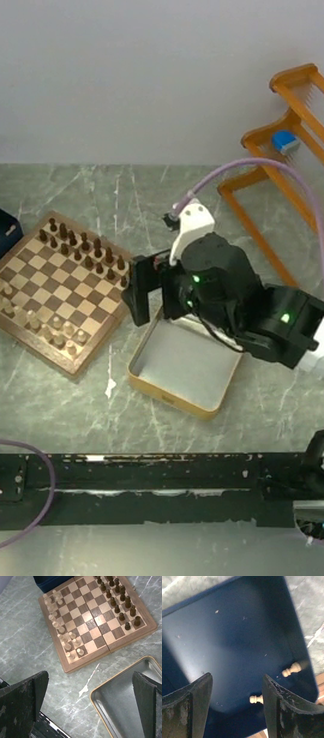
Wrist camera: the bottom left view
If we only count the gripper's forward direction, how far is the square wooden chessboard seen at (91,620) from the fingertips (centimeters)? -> approx. 28.3 centimeters
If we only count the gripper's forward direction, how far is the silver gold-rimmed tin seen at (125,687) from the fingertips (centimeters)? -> approx. 10.7 centimeters
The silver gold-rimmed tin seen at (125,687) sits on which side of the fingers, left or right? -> right
